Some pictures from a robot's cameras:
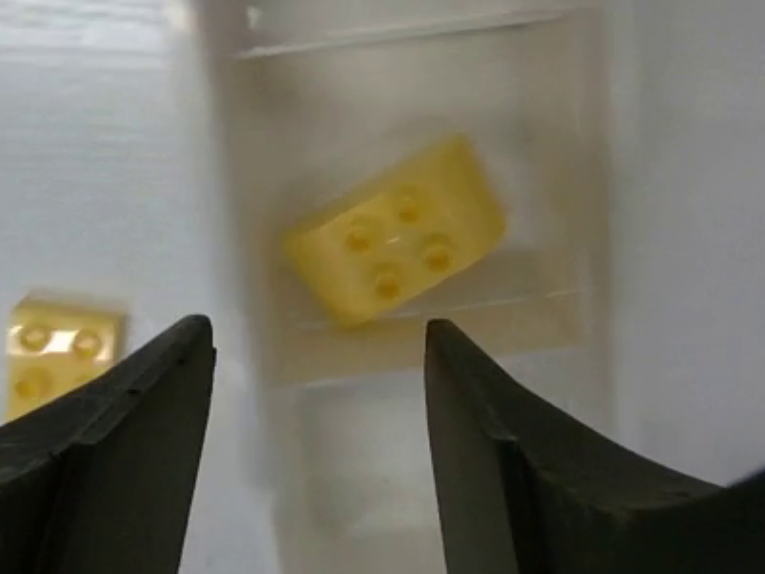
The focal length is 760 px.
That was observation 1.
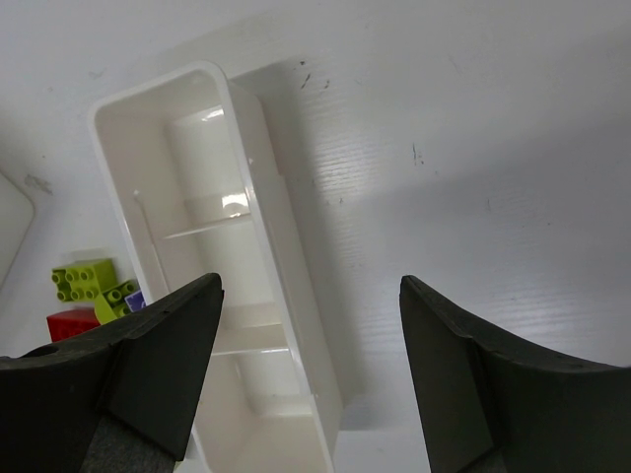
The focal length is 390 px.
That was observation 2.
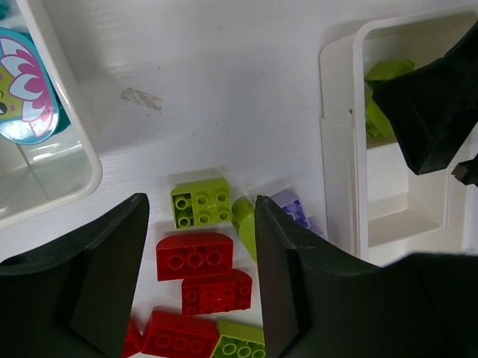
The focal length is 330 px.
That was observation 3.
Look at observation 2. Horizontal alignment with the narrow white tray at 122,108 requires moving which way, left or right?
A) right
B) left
B

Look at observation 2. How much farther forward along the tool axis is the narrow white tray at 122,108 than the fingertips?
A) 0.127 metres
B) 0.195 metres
A

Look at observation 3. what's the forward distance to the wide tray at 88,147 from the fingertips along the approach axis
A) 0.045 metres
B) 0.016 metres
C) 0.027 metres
C

